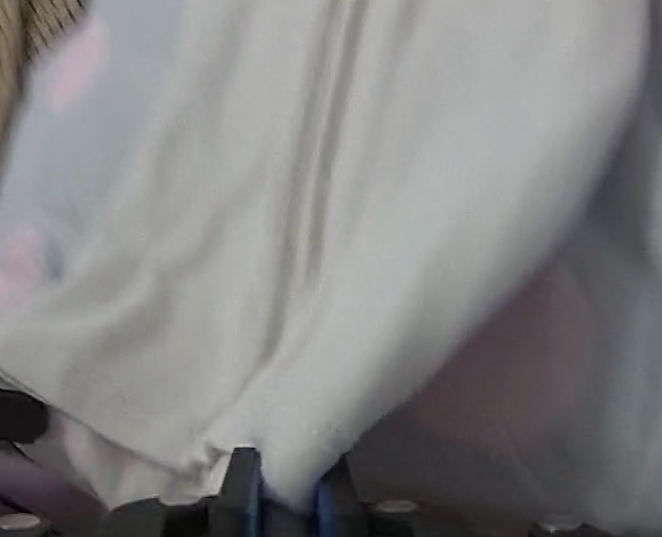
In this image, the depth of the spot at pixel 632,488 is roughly 0.191 m.
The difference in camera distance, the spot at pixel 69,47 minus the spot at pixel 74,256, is 0.099 m.
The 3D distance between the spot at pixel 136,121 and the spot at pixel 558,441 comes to 0.289 m.
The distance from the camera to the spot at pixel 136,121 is 0.398 m.
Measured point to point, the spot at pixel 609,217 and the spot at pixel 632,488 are 0.080 m apart.
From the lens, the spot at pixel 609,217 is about 0.214 m away.
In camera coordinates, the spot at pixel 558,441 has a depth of 0.208 m.
